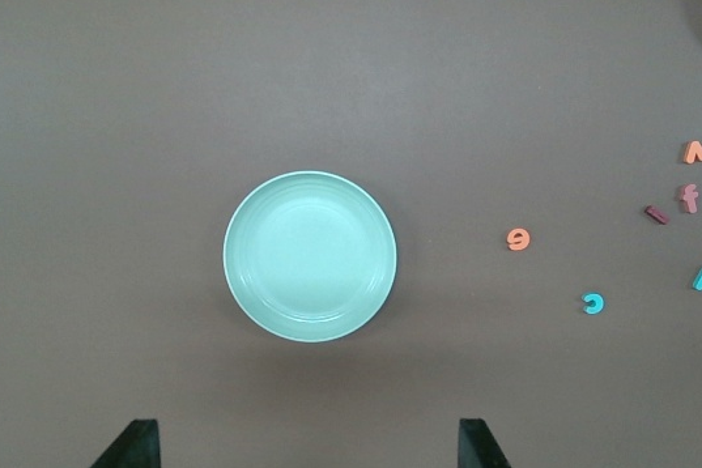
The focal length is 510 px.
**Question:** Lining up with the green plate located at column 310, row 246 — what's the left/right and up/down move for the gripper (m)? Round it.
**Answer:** The move is 0.03 m to the left and 0.02 m up.

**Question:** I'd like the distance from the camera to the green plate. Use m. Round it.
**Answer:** I'd estimate 0.59 m.

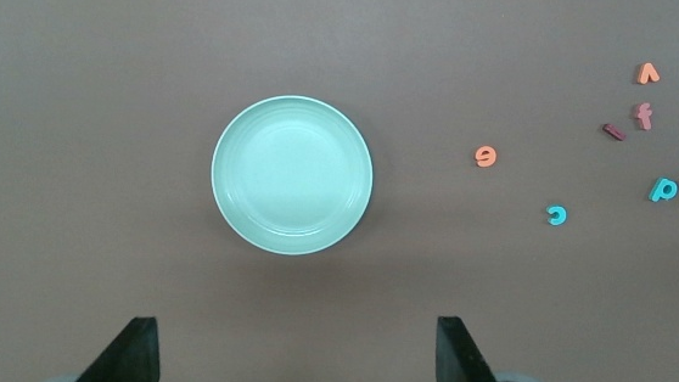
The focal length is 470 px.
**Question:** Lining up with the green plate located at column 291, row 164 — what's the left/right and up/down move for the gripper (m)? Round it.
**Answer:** The move is 0.04 m to the left and 0.00 m up.

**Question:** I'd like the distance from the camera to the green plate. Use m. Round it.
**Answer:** I'd estimate 0.59 m.

